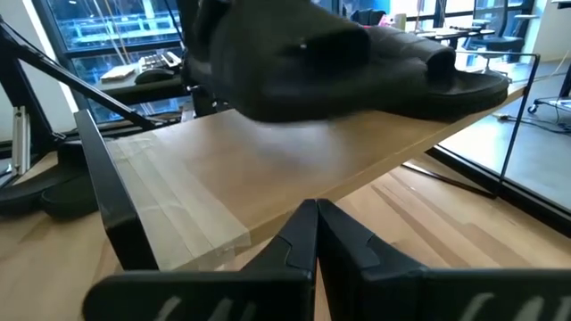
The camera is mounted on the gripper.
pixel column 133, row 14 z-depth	295.5 cm
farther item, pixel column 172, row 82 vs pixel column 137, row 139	Pixel column 172, row 82
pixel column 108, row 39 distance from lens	295.8 cm
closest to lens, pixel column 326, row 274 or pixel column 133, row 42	Pixel column 326, row 274
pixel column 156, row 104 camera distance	101.6 cm
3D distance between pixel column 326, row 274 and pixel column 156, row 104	107.4 cm
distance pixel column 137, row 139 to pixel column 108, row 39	344.4 cm
